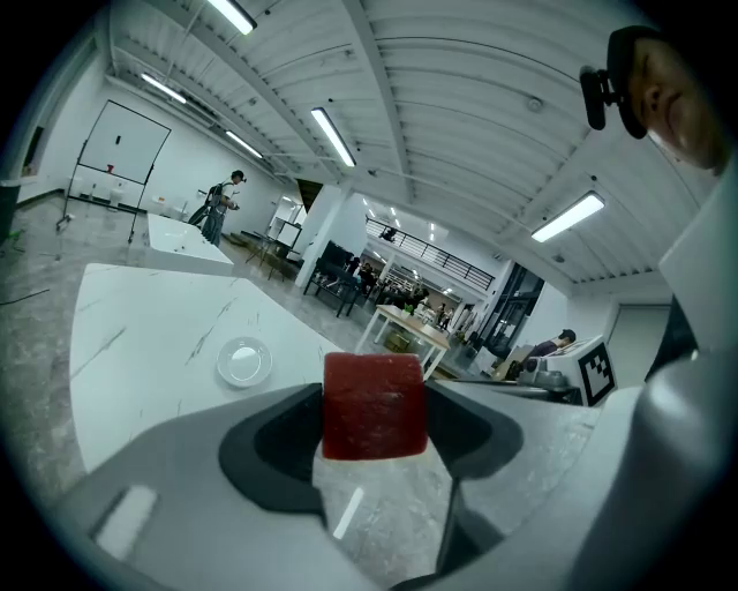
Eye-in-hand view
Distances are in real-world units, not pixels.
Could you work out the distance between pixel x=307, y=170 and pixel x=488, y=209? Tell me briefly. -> Close to 482 centimetres.
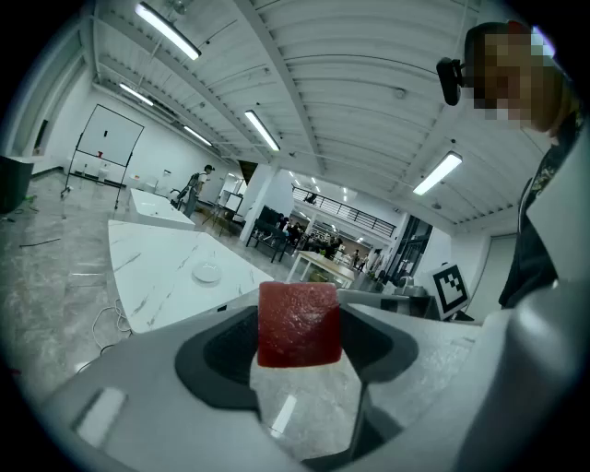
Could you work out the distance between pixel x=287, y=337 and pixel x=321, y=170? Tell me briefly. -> Close to 389 centimetres.
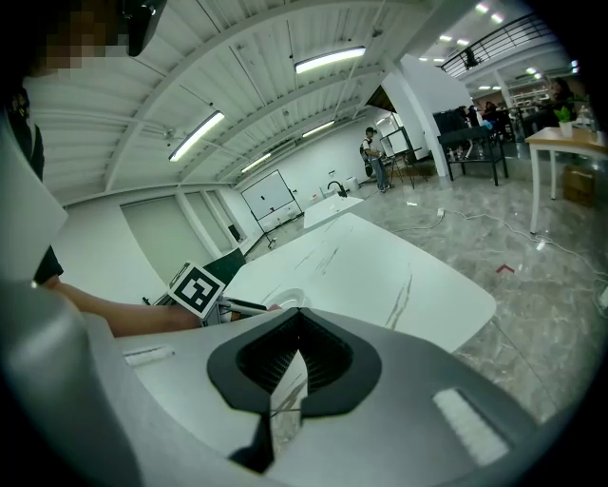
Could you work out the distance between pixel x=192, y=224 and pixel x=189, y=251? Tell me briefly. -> Close to 79 centimetres.
